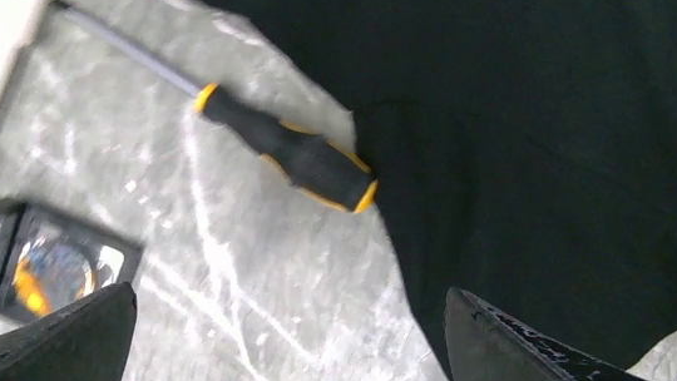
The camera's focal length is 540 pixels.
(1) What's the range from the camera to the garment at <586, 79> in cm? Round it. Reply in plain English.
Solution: It's roughly 27 cm from the lens.
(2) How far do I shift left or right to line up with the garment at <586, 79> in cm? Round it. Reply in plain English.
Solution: From here, 15 cm right.
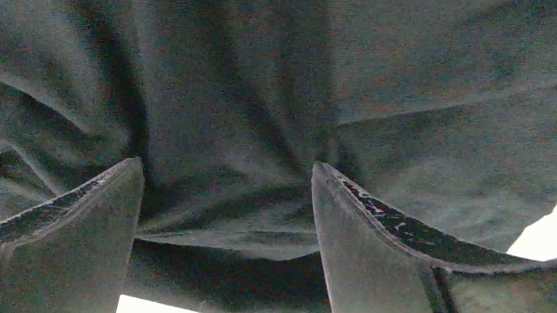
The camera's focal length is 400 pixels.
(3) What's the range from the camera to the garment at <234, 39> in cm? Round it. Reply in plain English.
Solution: It's roughly 13 cm from the lens.
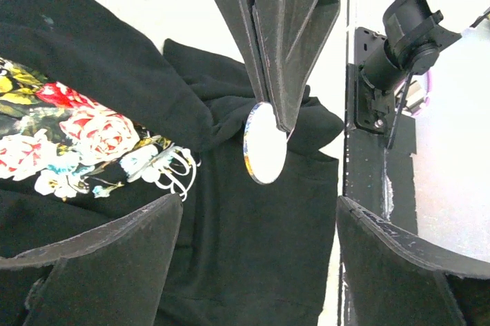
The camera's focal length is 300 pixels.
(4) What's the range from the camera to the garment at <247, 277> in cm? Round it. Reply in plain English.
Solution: It's roughly 32 cm from the lens.
